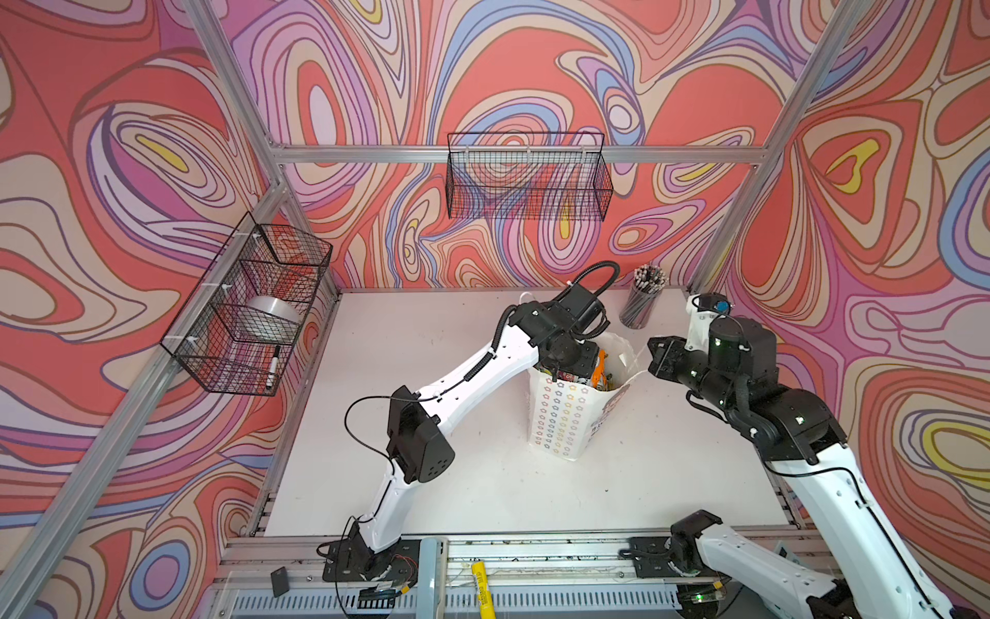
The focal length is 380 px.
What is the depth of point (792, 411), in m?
0.426
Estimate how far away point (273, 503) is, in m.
0.817
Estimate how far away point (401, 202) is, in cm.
104.8
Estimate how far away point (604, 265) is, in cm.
62.8
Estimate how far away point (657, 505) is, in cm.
82.4
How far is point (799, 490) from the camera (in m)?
0.428
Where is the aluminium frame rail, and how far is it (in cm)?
(453, 153), 90.1 cm
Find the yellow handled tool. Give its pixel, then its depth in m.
(478, 568), 0.719 m
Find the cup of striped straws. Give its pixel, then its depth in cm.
(650, 280), 101.6 cm
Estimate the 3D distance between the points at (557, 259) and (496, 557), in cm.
83.5
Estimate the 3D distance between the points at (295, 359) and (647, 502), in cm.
96.1
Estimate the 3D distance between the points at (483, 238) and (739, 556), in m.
0.934
